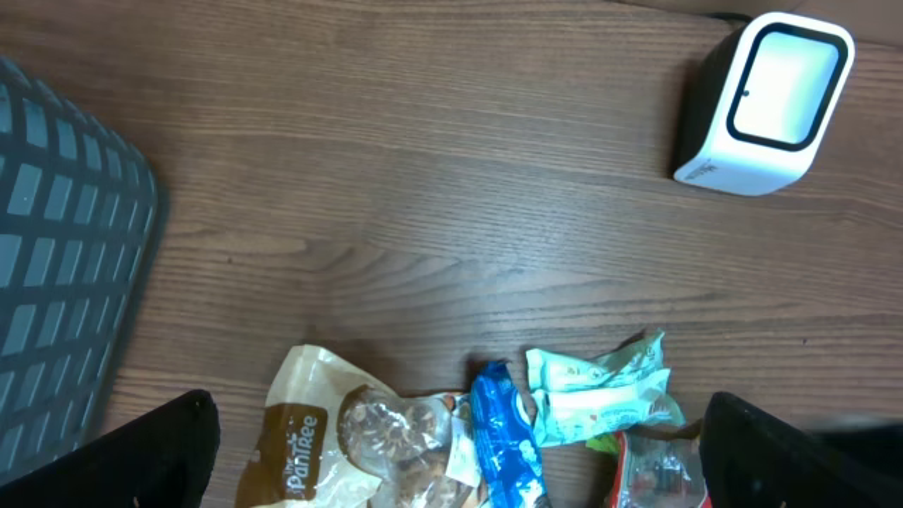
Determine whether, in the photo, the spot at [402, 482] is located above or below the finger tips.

below

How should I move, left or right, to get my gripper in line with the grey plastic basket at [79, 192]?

left

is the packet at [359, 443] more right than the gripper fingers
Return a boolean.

false

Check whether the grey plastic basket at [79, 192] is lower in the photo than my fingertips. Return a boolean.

false

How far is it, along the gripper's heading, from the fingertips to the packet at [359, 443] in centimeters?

about 17.9 centimetres

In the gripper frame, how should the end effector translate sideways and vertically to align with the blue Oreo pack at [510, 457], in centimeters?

4.4 centimetres right, then 22.2 centimetres down

